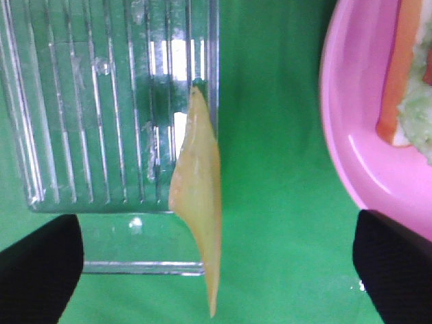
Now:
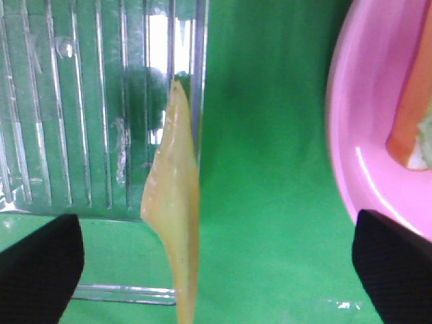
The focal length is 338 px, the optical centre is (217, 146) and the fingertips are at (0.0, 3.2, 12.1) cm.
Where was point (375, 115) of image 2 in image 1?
[363, 105]
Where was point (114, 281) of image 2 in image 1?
[150, 259]
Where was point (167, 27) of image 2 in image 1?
[185, 43]
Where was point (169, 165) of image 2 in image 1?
[191, 160]
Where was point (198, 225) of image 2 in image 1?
[220, 211]
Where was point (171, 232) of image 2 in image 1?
[196, 218]
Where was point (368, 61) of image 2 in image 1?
[353, 58]
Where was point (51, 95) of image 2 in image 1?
[92, 107]
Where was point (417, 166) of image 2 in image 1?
[400, 142]
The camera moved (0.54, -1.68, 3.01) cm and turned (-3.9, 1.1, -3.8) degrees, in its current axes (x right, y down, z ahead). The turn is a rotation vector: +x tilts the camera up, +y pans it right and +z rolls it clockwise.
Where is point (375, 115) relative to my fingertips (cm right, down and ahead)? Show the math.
In image 1: (363, 105)
Lens distortion: small
Without the rotation = (363, 105) rotated by (3.9, -1.1, 3.8) degrees = (360, 91)
Shift in y = 91 − 115 = -24 px
Pixels from centre = 91 − 146 = -55 px
Depth = (focal length × move down − pixels from centre × move ahead) ÷ shift = (338 × (-1.68) − (-55) × 3.01) ÷ (-24) = (-567.84 − (-165.55)) ÷ (-24) = -402.29 ÷ (-24) = 16.8 cm
Right of the camera = (x − centre x) × depth ÷ focal length = (375 − 217) × 16.8 ÷ 338 = 7.9 cm
Down from the camera = (y − centre y) × depth ÷ focal length = (115 − 146) × 16.8 ÷ 338 = -1.5 cm
From the fingertips = (right, down, depth) − fingertips = (7.9, -1.5, 16.8) − (0.0, 3.2, 12.1) = (7.9, -4.7, 4.7) cm
Between the fingers? no
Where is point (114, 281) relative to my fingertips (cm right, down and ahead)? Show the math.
In image 1: (150, 259)
Lens distortion: small
Without the rotation = (150, 259) rotated by (3.9, -1.1, 3.8) degrees = (138, 230)
Shift in y = 230 − 281 = -51 px
Pixels from centre = 230 − 146 = 84 px
Depth = (focal length × move down − pixels from centre × move ahead) ÷ shift = (338 × (-1.68) − 84 × 3.01) ÷ (-51) = (-567.84 − 252.84) ÷ (-51) = -820.68 ÷ (-51) = 16.1 cm
Right of the camera = (x − centre x) × depth ÷ focal length = (114 − 217) × 16.1 ÷ 338 = -4.9 cm
Down from the camera = (y − centre y) × depth ÷ focal length = (281 − 146) × 16.1 ÷ 338 = 6.4 cm
From the fingertips = (right, down, depth) − fingertips = (-4.9, 6.4, 16.1) − (0.0, 3.2, 12.1) = (-4.9, 3.2, 4.0) cm
Between the fingers? no
